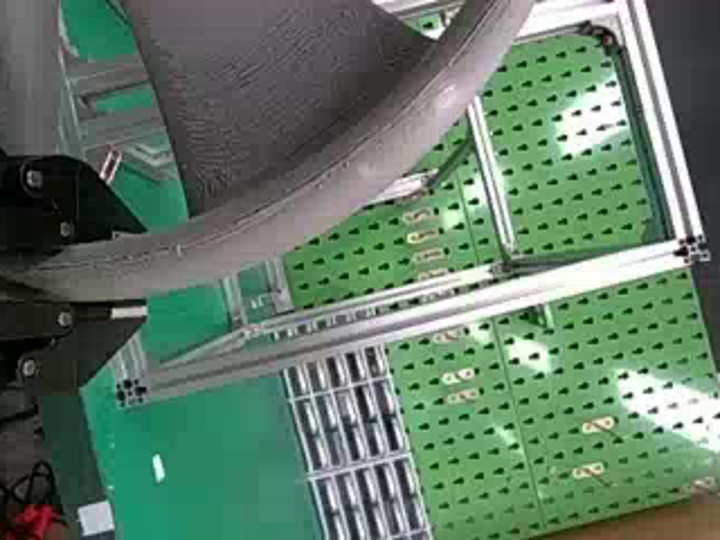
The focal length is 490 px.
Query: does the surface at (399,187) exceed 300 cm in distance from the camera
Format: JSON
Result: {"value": false}
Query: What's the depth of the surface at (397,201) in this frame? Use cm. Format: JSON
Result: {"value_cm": 118.8}
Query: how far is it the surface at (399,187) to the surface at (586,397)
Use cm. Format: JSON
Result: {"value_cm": 68.4}
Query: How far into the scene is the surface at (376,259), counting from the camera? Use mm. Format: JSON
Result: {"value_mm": 1187}
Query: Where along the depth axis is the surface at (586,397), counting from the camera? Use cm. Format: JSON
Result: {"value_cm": 119.8}
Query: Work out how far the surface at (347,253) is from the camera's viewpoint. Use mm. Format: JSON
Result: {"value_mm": 1185}
